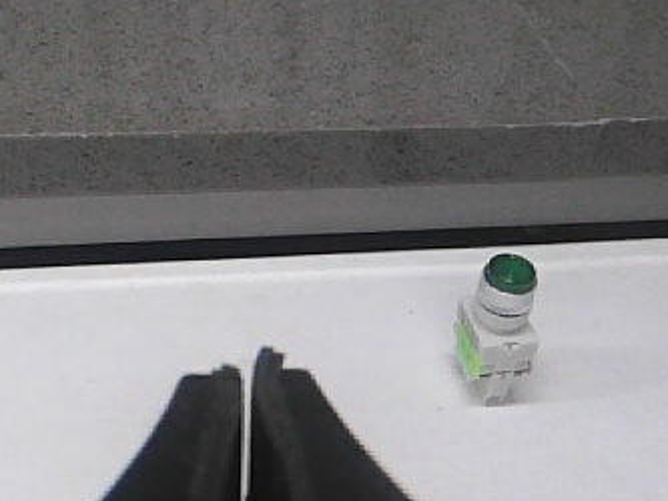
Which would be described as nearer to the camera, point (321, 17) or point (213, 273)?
point (213, 273)

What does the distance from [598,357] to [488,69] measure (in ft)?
0.59

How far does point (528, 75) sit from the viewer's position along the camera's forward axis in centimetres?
60.1

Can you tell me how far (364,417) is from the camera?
1.654 ft

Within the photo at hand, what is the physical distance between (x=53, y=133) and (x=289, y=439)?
17.00 inches

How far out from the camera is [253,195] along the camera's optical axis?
0.56 metres

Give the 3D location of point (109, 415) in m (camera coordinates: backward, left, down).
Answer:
(-0.485, 0.112, 0.082)

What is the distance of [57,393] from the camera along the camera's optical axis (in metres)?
0.49

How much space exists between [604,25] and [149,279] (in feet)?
1.13

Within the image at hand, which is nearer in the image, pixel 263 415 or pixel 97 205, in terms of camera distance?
pixel 263 415

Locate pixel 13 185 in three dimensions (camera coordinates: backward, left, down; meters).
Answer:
(-0.514, 0.172, -0.035)

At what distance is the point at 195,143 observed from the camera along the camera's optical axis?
20.43 inches

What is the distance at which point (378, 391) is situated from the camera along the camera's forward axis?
51.9 cm

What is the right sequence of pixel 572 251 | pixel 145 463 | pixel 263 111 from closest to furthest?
1. pixel 145 463
2. pixel 263 111
3. pixel 572 251

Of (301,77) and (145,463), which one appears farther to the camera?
(301,77)

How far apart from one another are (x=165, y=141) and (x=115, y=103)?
0.04 m

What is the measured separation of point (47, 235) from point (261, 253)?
0.421 ft

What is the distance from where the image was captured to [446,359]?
54.3 centimetres

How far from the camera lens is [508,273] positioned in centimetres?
47.9

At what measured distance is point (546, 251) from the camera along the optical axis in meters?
0.62

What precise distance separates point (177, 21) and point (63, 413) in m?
0.26

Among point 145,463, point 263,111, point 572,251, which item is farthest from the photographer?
point 572,251

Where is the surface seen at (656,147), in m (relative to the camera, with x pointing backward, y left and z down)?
(-0.585, -0.184, -0.060)
